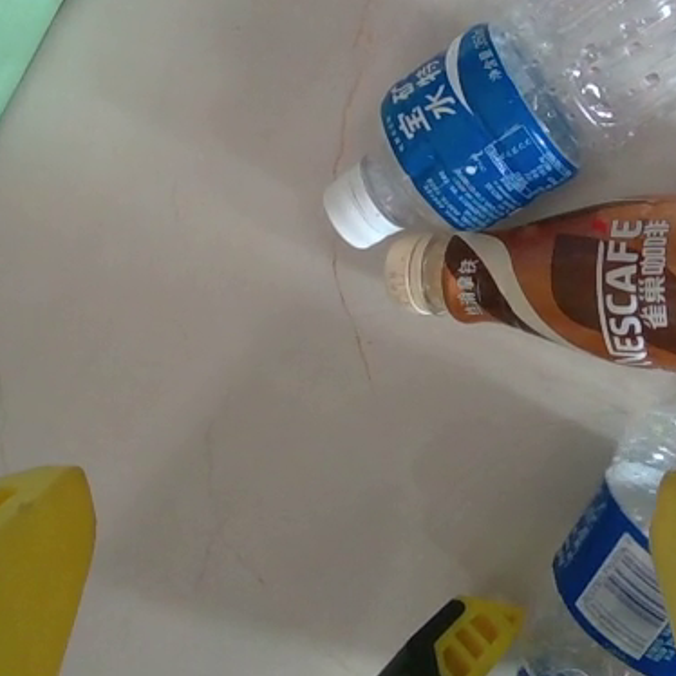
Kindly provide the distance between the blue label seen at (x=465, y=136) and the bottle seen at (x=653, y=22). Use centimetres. The distance is about 6.5 cm.
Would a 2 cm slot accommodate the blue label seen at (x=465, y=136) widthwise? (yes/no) No
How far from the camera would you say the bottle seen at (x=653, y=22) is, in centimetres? Estimated at 21.0 cm.
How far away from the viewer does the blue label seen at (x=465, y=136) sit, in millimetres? The depth is 232 mm.
